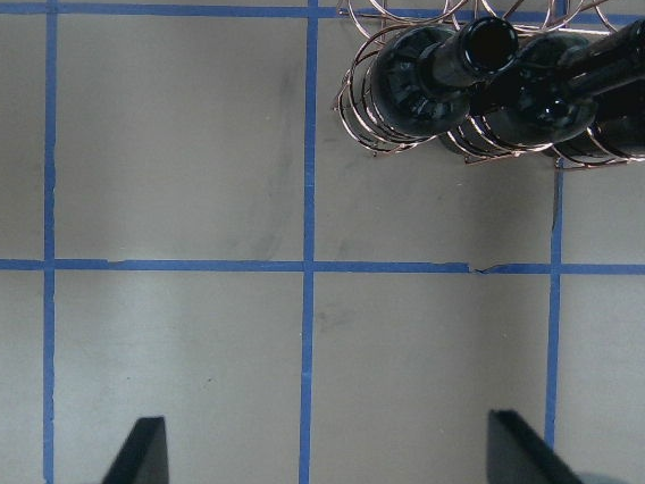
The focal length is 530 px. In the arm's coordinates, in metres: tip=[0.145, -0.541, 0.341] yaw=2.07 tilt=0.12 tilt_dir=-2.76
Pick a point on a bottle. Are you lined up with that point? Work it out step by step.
Bottle: pixel (537, 105)
Spot straight below the gripper: (293, 300)
Gap right in the picture ≈ 0.152 m
Gap up in the picture ≈ 0.140 m
Picture right, in the arm's axes = (cos(yaw), sin(yaw)) = (cos(2.07), sin(2.07)) = (-0.479, 0.878)
Picture up, in the arm's axes = (-sin(yaw), cos(yaw)) = (-0.878, -0.479)
Move = gap right * picture right + gap up * picture up = 0.152 * (-0.479, 0.878) + 0.140 * (-0.878, -0.479) = (-0.196, 0.066) m
New position = tip + move = (0.145, -0.541) + (-0.196, 0.066) = (-0.051, -0.475) m
Distance to move = sqrt((-0.196)^2 + 0.066^2) = 0.207 m
Lined up (within 0.02 m)? 0.207 >= 0.02, so no
